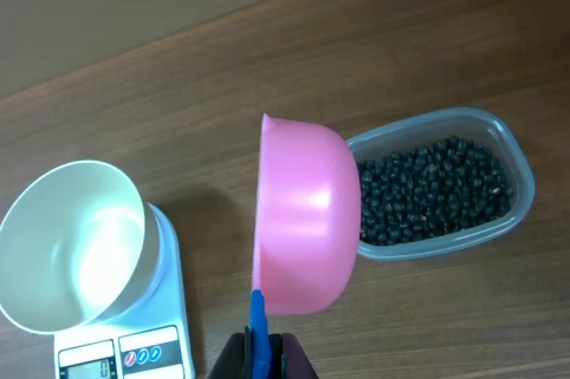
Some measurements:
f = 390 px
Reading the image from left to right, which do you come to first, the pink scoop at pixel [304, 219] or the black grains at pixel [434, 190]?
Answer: The pink scoop.
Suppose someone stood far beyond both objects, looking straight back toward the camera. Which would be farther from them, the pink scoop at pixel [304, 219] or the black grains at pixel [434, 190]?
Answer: The pink scoop.
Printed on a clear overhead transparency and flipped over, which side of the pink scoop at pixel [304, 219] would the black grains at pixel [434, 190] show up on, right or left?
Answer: Left.
